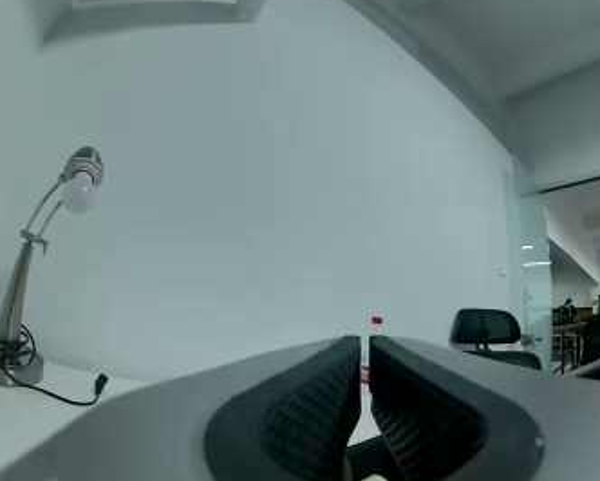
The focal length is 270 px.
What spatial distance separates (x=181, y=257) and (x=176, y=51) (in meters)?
0.605

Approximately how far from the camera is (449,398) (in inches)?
2.37

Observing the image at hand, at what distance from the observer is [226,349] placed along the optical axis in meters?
0.694

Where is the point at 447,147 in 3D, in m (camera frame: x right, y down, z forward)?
(0.814, -0.519, 1.315)

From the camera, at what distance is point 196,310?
0.675 m

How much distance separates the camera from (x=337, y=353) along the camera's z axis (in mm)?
95

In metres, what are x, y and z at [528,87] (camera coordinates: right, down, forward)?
(2.540, -1.723, 2.093)

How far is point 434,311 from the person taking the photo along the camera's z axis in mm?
1087

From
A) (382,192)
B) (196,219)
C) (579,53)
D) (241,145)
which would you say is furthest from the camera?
(579,53)

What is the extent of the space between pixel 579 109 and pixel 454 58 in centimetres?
157.1

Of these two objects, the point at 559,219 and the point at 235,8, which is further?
the point at 559,219

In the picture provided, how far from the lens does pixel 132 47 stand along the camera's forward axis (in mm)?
646

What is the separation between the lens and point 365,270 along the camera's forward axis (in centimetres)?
93.3

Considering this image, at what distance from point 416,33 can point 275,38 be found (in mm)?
1509

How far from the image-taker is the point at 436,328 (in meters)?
1.080

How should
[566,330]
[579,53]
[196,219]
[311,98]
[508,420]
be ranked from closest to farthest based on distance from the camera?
[508,420] < [196,219] < [311,98] < [579,53] < [566,330]

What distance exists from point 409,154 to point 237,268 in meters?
0.899

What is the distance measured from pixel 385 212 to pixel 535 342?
1.695m

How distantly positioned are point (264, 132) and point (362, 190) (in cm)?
40.5

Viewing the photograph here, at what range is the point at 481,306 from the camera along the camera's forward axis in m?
1.283

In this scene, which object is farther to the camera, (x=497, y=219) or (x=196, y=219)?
(x=497, y=219)

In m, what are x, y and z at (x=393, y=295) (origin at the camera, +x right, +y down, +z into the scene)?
(0.341, 0.214, 0.980)

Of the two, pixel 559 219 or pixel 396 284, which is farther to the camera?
pixel 559 219
